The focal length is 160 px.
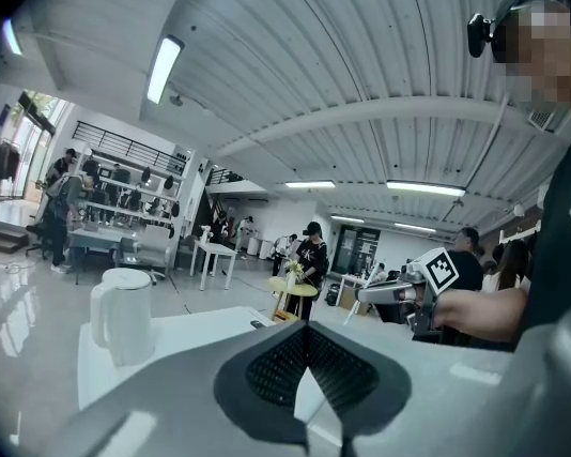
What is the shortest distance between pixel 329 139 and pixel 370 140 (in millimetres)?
615

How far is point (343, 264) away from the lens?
444.4cm

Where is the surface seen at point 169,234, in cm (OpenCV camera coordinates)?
(-210.2, 8.7, 265.0)

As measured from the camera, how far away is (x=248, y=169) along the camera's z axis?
14.220 feet

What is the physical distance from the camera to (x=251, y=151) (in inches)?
131.27

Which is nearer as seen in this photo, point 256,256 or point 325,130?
point 325,130

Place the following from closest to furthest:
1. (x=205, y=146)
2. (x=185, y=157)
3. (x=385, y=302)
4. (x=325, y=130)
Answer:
(x=385, y=302), (x=325, y=130), (x=205, y=146), (x=185, y=157)

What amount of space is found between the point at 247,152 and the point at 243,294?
9.791 feet

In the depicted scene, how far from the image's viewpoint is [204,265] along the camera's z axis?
262.1 cm

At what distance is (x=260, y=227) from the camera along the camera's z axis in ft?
17.24

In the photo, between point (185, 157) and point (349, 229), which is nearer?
point (349, 229)

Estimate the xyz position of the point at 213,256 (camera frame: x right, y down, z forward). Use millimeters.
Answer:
(-1707, 635, 3662)

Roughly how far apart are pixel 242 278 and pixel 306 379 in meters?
3.63

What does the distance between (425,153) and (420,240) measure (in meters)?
3.08

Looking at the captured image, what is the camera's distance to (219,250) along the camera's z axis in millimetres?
2769

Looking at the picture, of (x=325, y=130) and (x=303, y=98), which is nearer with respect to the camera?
(x=303, y=98)

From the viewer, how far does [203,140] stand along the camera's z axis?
333.6 cm

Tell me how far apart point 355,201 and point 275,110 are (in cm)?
327.3

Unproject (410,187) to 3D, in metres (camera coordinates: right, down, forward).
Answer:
(1.875, -0.658, 2.033)

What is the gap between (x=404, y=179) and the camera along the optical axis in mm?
2518

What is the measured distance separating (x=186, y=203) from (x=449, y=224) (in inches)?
258.79

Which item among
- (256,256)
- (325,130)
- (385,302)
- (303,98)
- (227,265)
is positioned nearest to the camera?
(385,302)

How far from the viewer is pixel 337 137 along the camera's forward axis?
2.20 metres
